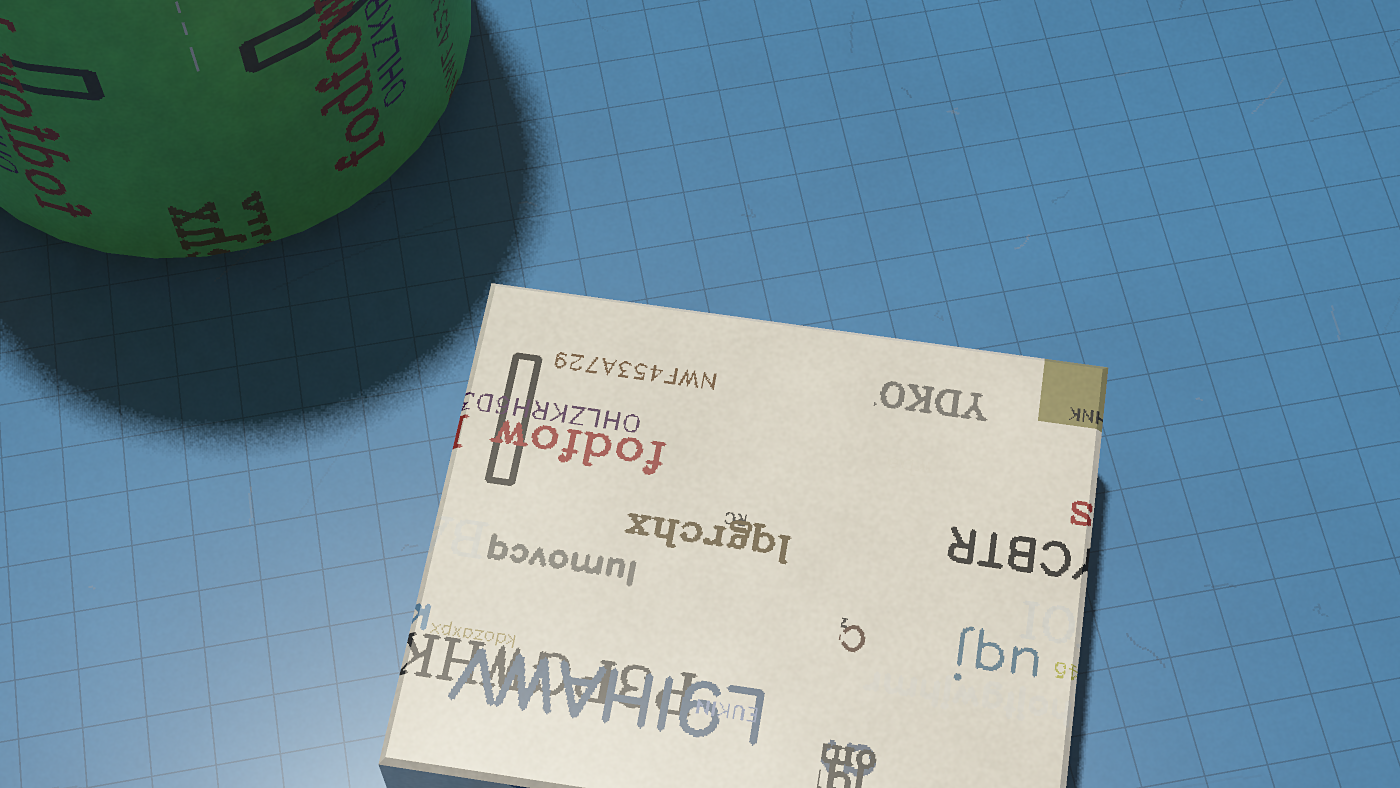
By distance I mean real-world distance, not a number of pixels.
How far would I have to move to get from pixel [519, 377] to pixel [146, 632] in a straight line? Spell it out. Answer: six centimetres
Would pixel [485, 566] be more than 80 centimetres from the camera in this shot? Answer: no
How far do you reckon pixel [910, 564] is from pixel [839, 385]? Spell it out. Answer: three centimetres
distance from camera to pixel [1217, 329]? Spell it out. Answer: thirty-seven centimetres
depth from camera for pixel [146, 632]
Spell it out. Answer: thirty-five centimetres
